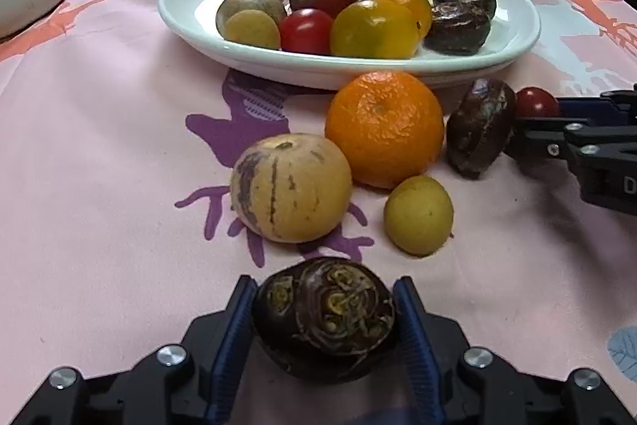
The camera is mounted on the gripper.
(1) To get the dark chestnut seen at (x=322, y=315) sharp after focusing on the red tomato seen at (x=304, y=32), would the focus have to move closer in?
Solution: yes
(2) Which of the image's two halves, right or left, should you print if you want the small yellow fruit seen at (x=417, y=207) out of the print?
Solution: left
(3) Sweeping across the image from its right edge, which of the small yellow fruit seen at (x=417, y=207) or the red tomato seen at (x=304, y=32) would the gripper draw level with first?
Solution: the small yellow fruit
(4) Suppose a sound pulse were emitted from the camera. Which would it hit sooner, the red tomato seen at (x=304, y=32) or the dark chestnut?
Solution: the dark chestnut
